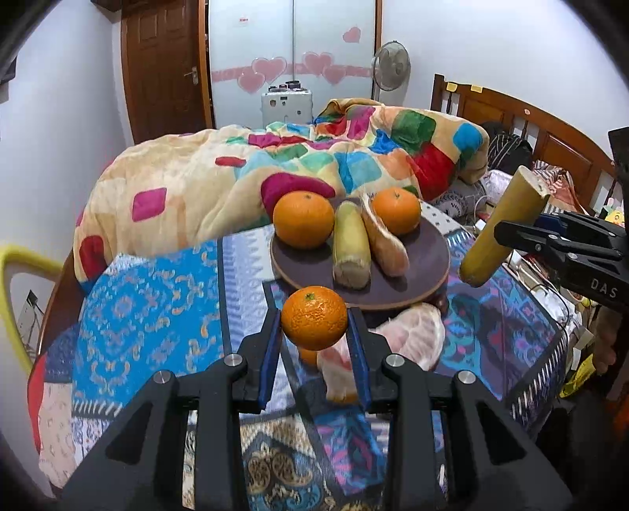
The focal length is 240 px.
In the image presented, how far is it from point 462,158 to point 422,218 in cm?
43.3

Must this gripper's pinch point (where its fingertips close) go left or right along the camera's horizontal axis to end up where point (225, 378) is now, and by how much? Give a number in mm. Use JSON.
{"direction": "left", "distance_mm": 28}

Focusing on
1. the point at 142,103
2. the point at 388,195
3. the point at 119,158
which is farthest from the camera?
the point at 142,103

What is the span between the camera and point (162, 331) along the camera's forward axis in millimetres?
190

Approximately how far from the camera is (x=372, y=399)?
0.061 meters

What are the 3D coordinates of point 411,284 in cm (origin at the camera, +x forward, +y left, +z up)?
(21.6, -9.1, -3.0)

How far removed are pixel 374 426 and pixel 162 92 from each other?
2.788m

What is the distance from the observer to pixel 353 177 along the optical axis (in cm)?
56.5

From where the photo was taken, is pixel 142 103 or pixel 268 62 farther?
pixel 142 103

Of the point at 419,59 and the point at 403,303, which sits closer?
the point at 403,303

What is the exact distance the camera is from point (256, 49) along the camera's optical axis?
53.42 inches

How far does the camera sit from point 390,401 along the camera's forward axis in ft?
0.198

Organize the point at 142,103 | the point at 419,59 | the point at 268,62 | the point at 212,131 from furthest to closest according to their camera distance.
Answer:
the point at 142,103
the point at 268,62
the point at 419,59
the point at 212,131

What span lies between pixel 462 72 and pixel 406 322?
170.8 cm

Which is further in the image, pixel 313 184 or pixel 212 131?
pixel 212 131

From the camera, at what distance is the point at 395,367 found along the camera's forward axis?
69 millimetres

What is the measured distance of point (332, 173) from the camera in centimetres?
53.8

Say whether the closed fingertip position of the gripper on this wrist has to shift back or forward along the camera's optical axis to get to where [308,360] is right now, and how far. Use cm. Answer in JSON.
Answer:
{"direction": "forward", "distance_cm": 3.0}

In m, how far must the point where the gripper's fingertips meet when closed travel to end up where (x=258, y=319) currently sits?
0.093

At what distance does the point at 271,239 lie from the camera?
26.4 centimetres

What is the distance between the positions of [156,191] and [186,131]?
216.0cm

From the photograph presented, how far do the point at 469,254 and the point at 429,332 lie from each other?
0.079 metres

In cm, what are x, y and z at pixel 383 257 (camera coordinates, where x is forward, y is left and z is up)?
(22.1, -6.3, -0.4)

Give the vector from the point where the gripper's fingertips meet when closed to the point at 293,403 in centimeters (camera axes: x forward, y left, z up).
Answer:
(1.6, 1.5, -7.1)

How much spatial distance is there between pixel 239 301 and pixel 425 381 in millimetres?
192

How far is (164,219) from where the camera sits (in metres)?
0.424

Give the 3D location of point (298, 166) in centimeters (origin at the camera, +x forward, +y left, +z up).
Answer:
(55.7, 3.9, 21.1)
